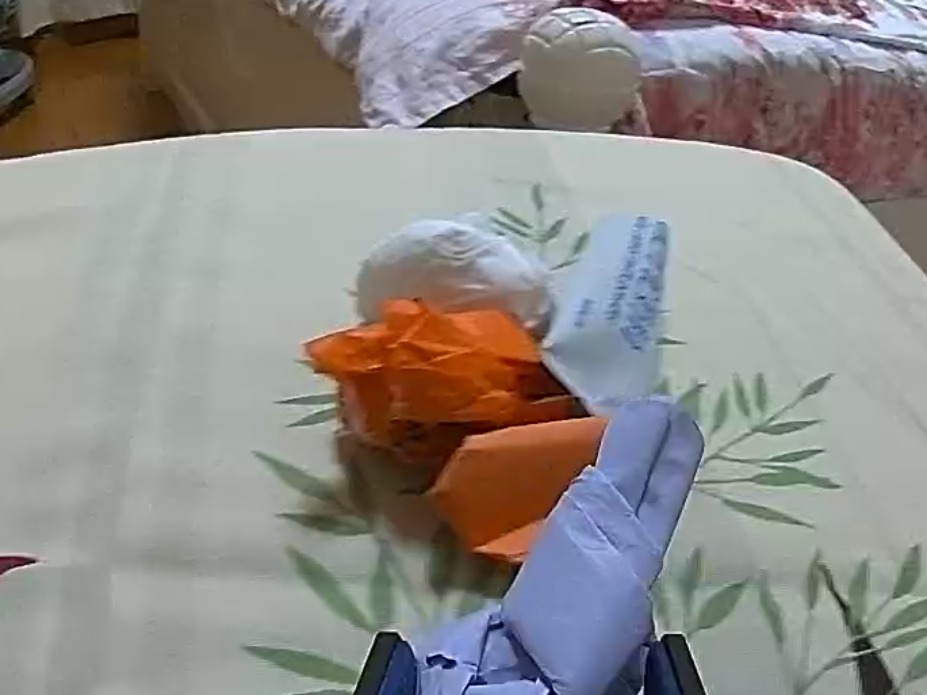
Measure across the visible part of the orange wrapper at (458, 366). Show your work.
True size ≈ 5.2 cm
Opposite edges: (342, 407), (535, 340)
Apparent size = sqrt((535 - 342)^2 + (407 - 340)^2) = 204 px
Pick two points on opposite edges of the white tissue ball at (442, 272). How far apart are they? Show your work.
True size ≈ 5.6 cm
Opposite edges: (361, 266), (550, 280)
Apparent size = sqrt((550 - 361)^2 + (280 - 266)^2) = 190 px
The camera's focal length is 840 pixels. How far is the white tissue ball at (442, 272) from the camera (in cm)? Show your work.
Distance = focal length * true size / apparent size = 840 * 5.6 / 190 = 24.8 cm
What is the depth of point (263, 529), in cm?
19.6
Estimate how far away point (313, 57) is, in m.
0.78
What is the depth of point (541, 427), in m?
0.20
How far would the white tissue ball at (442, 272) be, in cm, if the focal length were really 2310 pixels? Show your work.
Distance = focal length * true size / apparent size = 2310 * 5.6 / 190 = 68.1 cm
